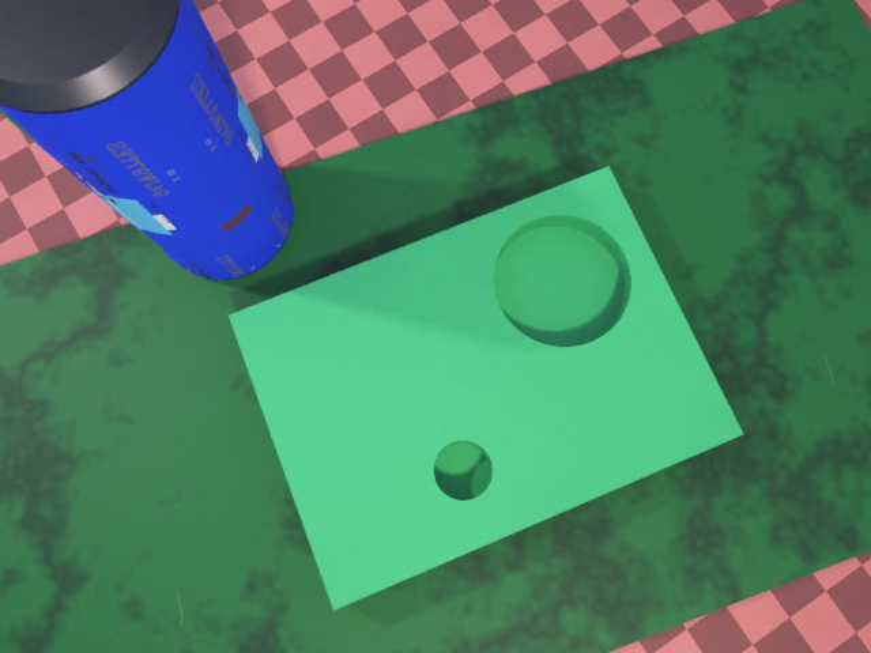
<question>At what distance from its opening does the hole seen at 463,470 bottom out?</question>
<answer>Approximately 1.4cm.</answer>
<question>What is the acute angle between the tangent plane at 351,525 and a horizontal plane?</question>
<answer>Approximately 0 degrees.</answer>
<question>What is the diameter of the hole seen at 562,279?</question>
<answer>Approximately 5.0cm.</answer>
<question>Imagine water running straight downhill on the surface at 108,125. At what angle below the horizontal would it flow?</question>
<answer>Approximately 90 degrees.</answer>
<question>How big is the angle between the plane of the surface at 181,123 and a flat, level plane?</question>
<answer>Approximately 90 degrees.</answer>
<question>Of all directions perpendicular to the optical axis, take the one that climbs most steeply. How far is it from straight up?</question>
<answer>Approximately 77 degrees.</answer>
